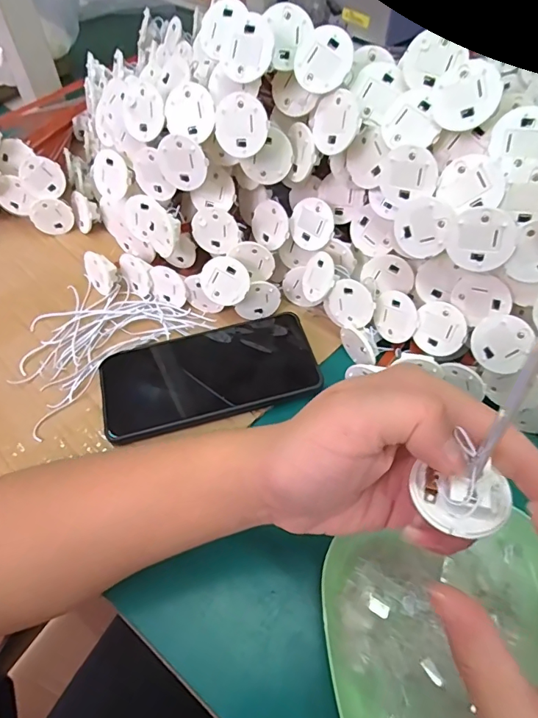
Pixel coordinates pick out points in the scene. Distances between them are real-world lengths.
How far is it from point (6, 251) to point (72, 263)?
67mm

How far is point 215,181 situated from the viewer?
14.46 inches

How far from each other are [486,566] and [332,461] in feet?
0.565

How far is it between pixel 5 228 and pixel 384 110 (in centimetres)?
39.3

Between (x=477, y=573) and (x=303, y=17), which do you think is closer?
(x=477, y=573)

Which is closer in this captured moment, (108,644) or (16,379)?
(16,379)

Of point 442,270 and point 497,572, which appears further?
point 442,270

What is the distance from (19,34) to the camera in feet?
1.716

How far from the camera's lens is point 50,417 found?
345 millimetres

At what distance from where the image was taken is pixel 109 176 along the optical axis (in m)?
0.379

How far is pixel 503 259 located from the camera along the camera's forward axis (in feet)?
0.890

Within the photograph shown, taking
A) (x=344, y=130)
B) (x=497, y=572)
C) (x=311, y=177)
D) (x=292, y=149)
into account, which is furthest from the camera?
(x=311, y=177)

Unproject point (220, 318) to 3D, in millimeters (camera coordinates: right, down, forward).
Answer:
(-42, -35, 397)

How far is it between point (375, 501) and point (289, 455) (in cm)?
6.4

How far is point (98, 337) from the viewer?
382 millimetres

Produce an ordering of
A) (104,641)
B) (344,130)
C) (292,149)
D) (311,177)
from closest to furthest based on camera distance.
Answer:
(344,130)
(292,149)
(311,177)
(104,641)

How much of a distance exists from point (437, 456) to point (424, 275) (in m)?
0.190

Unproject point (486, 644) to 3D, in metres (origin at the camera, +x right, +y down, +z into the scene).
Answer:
(0.074, 0.098, 0.157)

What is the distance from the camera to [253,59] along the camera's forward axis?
0.295 meters

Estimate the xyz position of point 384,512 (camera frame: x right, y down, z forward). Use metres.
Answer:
(0.055, 0.073, 0.219)

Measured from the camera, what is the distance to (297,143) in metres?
0.331

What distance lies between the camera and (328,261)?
13.97 inches
